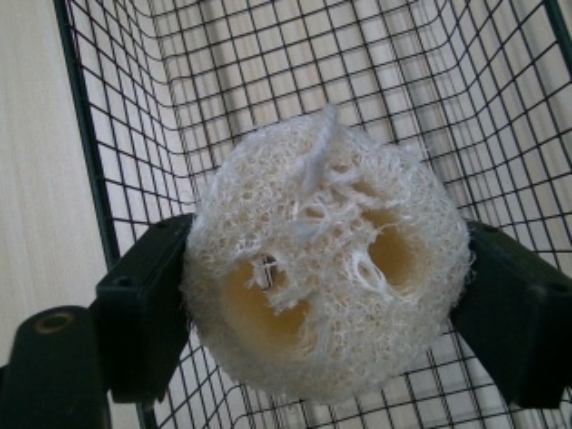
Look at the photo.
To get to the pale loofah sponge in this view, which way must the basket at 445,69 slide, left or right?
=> left
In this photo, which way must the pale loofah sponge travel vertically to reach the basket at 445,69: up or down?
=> up
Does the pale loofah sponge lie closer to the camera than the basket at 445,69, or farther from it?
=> closer
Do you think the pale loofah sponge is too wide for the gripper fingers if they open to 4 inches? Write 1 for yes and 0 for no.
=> 0
